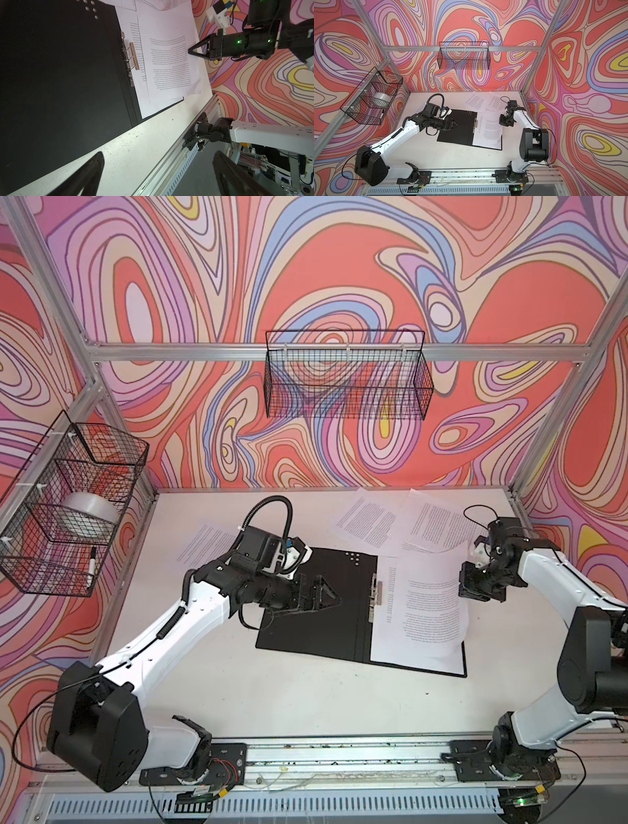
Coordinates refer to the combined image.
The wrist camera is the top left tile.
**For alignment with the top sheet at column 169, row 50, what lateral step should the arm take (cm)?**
Estimate: 5.1 centimetres right.

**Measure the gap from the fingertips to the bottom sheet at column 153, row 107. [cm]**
Around 26.2 centimetres to the bottom sheet at column 153, row 107.

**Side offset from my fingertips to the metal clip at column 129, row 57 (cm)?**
Something like 7.6 centimetres left.

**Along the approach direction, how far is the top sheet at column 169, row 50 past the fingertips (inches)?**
Estimated 15.5 inches.

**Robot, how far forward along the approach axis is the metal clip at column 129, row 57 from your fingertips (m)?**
0.261 metres forward.

